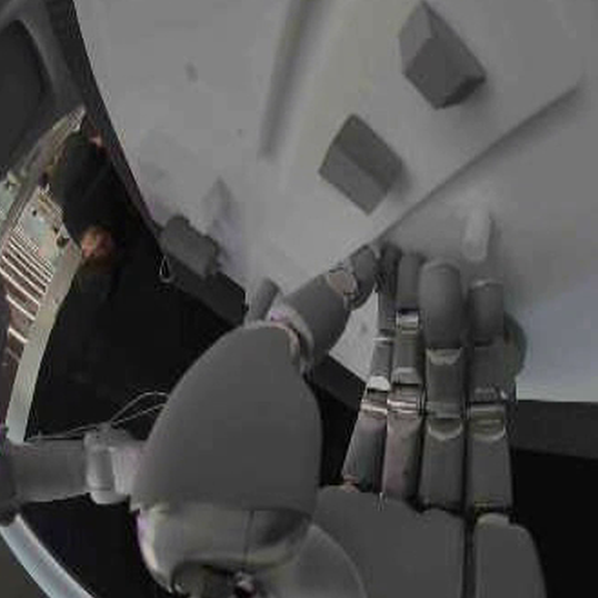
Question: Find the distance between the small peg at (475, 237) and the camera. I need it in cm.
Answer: 7.0

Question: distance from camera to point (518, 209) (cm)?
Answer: 6.2

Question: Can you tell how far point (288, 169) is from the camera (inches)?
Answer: 4.8

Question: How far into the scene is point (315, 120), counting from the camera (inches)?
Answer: 3.3

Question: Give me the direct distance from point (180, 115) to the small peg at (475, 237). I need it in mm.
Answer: 156

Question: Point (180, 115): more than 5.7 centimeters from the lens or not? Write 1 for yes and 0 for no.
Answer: 1

